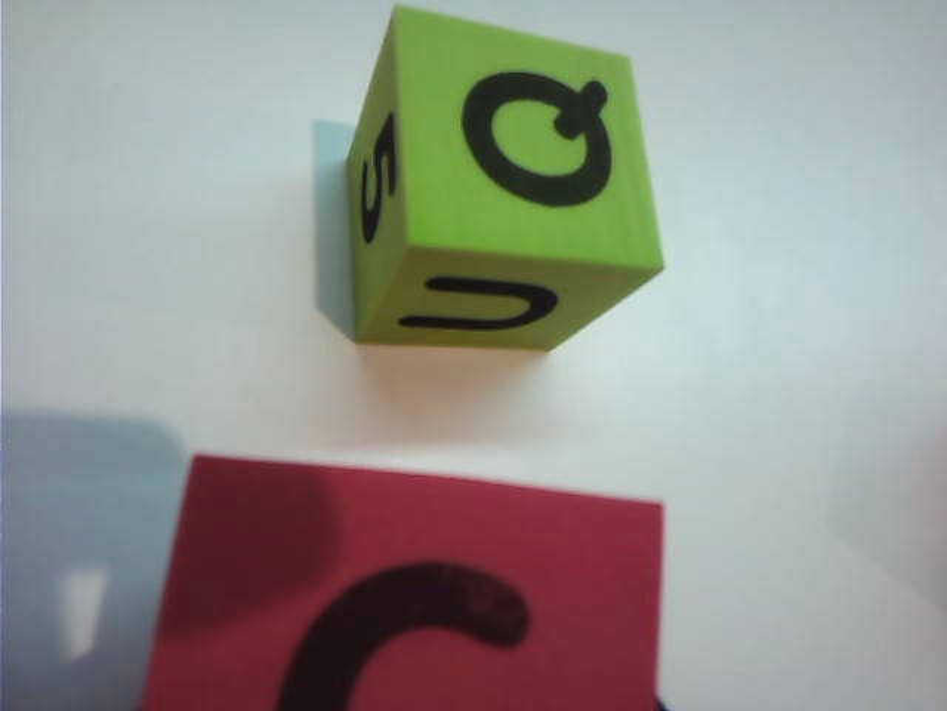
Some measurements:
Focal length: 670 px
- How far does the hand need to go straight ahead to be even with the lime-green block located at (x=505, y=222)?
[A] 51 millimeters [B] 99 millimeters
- A
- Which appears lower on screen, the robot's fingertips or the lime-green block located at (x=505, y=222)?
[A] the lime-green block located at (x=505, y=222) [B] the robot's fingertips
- B
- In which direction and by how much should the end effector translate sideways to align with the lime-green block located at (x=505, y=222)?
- 12 millimeters right
